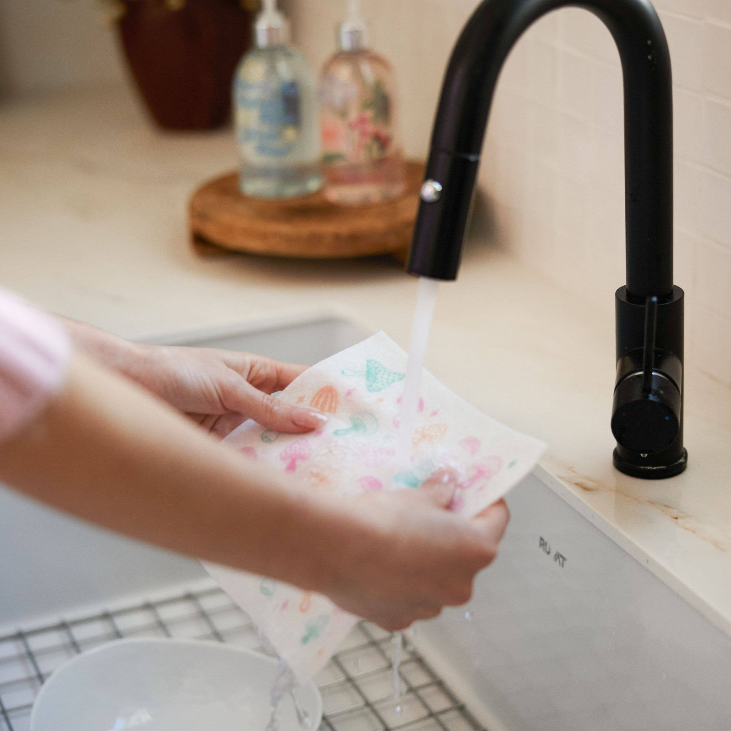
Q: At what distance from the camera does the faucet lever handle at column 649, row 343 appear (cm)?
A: 121.0 cm from the camera.
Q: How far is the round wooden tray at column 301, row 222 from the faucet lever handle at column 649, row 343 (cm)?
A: Straight line: 64.1 cm.
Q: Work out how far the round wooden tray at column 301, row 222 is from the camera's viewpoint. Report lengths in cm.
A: Depth: 175.3 cm.
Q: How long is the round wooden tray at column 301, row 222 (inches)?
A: Best guess, 10.5 in.
